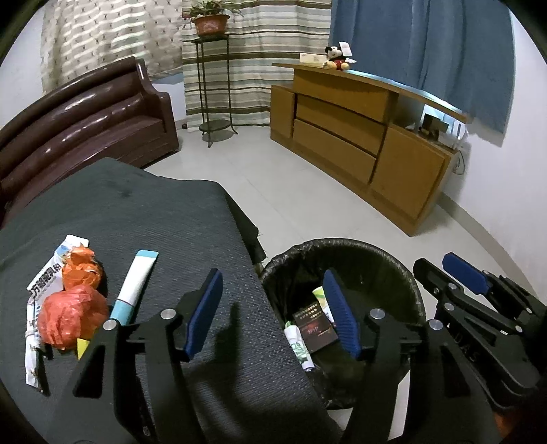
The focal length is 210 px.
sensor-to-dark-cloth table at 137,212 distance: 7.9 inches
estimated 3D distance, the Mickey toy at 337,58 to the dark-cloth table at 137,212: 52.4 inches
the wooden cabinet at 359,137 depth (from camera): 37.4 inches
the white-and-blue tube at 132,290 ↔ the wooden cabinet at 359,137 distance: 43.1 inches
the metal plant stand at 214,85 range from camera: 60.8 inches
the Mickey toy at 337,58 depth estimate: 37.3 inches
